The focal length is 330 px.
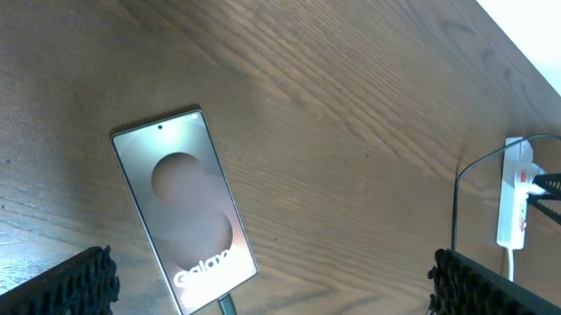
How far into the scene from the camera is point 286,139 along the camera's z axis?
346 millimetres

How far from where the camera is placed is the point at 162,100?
0.907 feet

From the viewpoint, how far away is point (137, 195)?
0.262 meters

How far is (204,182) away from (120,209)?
69 mm

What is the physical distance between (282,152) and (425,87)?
0.279m

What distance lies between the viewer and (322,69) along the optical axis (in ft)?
1.240

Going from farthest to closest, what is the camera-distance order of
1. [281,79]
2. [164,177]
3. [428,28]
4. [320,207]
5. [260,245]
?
[428,28] > [320,207] > [281,79] > [260,245] > [164,177]

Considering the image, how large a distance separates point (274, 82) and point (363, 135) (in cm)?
14.1

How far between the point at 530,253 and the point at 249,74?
0.706 metres

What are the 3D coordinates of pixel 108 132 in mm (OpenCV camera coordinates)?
(-134, -19, 253)

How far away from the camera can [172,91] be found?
0.924 ft

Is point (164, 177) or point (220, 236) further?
point (220, 236)

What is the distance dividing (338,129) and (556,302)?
748mm

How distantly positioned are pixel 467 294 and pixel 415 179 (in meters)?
0.412

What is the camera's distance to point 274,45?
1.123 ft

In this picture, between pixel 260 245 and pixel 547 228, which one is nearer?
pixel 260 245

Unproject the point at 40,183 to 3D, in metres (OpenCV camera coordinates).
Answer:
(-0.170, 0.018, 0.228)

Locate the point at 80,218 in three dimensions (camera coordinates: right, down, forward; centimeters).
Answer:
(-14.8, 4.5, 24.1)

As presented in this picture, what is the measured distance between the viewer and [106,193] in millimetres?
251

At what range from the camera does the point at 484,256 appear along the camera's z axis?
1.850 ft

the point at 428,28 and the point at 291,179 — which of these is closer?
the point at 291,179

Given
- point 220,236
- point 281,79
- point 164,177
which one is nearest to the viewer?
point 164,177

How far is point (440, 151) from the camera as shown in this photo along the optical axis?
503 millimetres
